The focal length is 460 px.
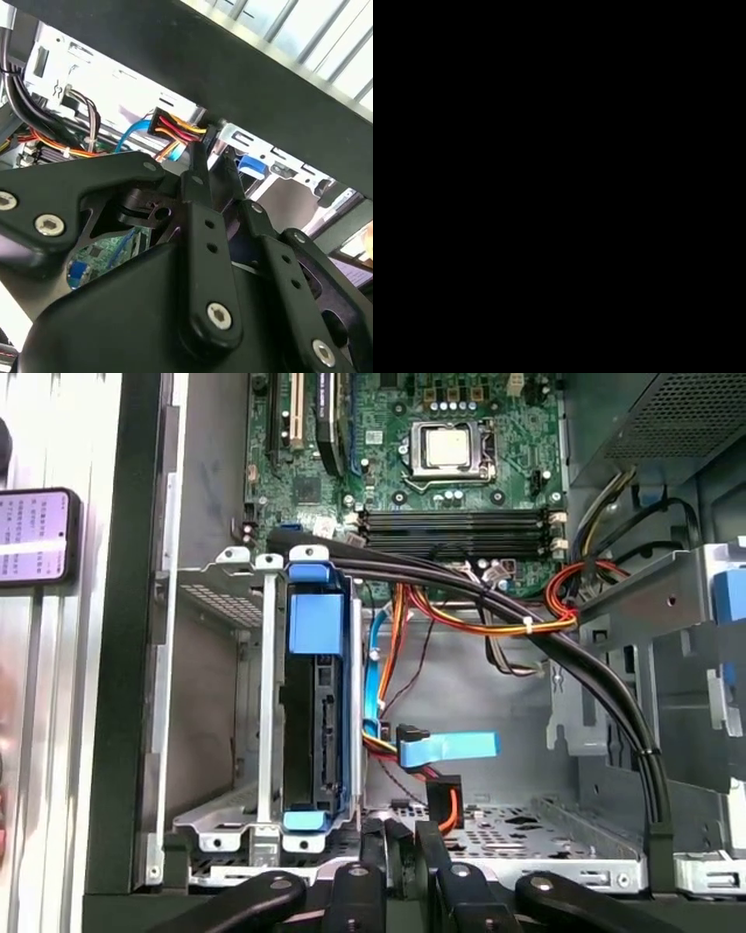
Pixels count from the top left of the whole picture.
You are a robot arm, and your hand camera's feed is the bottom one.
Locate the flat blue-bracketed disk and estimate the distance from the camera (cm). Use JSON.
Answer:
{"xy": [313, 712], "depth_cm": 19.8}

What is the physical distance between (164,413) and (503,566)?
0.767 feet

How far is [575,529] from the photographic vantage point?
13.87 inches

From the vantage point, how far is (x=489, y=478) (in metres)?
0.348

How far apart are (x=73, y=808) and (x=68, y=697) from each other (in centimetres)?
8.5

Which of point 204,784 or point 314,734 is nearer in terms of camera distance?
point 314,734

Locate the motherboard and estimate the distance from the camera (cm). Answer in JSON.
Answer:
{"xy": [466, 478], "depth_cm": 34.8}

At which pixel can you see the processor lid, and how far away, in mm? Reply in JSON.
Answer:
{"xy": [448, 448], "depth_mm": 350}

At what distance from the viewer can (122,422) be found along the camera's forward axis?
7.72 inches

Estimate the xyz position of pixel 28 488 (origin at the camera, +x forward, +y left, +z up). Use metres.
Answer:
(0.367, 0.278, 0.137)

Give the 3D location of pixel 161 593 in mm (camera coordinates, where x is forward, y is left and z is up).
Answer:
(192, 88, 27)

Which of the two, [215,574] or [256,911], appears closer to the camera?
[256,911]

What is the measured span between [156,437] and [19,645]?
0.271 metres

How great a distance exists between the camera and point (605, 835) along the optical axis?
0.215 metres

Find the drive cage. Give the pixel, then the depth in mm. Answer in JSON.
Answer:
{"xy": [222, 823], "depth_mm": 202}

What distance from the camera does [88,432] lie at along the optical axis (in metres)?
0.387

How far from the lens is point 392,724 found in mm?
346

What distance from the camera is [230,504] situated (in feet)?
1.073

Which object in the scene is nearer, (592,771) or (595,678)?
(595,678)

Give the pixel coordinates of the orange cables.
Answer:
(478, 629)

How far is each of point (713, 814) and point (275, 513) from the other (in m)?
0.321

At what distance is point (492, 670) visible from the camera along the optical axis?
349 mm
